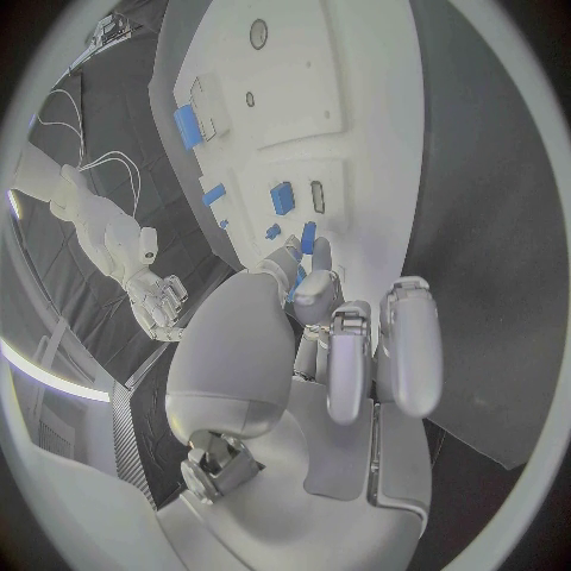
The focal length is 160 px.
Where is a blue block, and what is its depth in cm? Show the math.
Position in the image: (282, 195)
Edges: (272, 201), (293, 196)
Size in the image = sqrt((293 - 272)^2 + (201 - 196)^2) = 22 px
Real size ≈ 2.0 cm
Distance from the camera = focal length * real size / size in the image = 160 * 2.0 / 22 = 14.5 cm
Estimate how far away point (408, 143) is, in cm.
6.3
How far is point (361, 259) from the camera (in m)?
0.141
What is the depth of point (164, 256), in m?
0.935
